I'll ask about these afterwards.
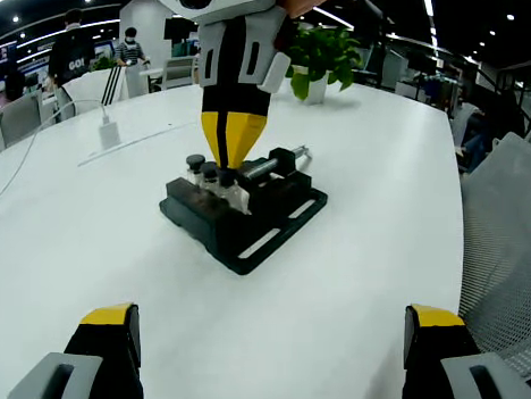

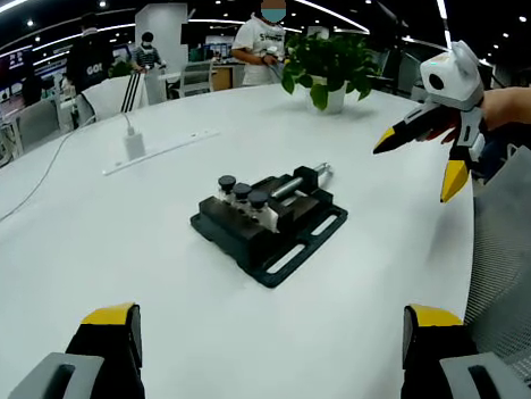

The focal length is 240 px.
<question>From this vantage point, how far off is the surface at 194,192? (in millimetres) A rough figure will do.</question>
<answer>339 millimetres</answer>
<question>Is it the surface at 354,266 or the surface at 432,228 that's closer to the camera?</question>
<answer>the surface at 354,266</answer>
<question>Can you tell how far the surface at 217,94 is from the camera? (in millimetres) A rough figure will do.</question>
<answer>1074 millimetres</answer>
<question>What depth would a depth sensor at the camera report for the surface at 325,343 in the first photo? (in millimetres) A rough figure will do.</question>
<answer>139 millimetres</answer>
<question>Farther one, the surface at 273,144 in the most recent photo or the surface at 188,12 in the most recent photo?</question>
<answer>the surface at 188,12 in the most recent photo</answer>
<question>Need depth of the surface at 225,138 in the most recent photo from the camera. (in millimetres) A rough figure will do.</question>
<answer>526 millimetres</answer>
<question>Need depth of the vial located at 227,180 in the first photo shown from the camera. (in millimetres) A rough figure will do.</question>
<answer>193 millimetres</answer>
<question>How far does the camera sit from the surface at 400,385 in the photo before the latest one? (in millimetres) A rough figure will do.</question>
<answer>106 millimetres</answer>
